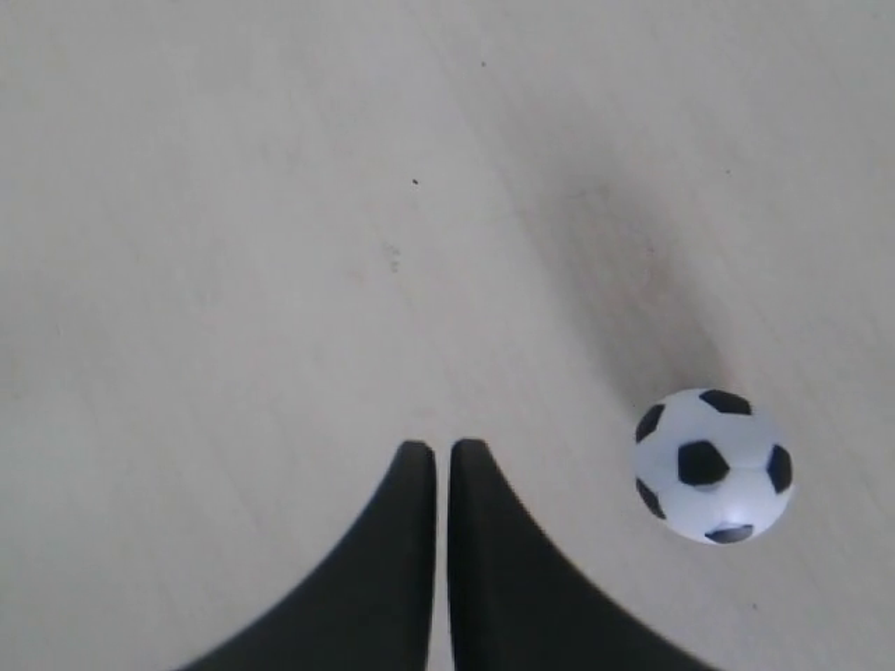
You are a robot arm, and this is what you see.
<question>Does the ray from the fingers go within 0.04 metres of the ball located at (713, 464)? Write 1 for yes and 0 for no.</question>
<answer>0</answer>
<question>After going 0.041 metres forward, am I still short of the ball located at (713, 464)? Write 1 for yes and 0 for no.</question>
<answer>0</answer>
